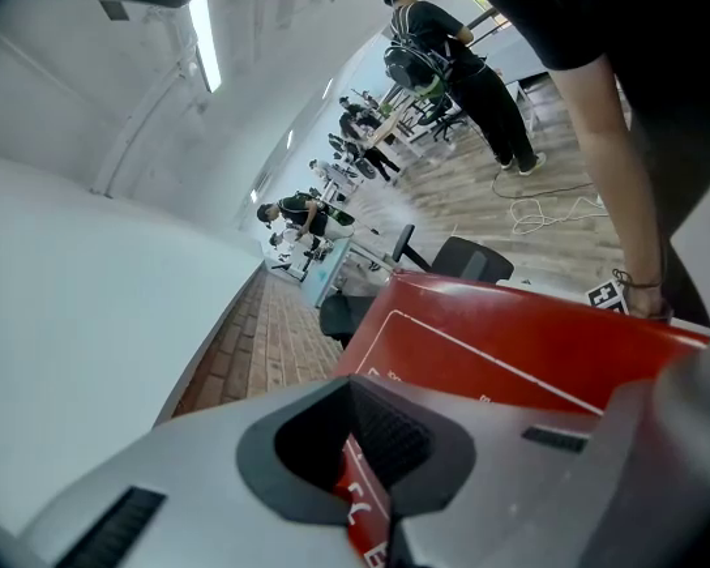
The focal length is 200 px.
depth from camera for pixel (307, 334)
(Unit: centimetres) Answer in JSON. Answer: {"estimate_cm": 114.4}
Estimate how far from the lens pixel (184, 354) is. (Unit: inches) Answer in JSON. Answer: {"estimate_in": 10.6}
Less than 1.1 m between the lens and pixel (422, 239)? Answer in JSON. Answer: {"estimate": false}
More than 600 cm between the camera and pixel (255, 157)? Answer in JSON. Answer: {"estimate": false}
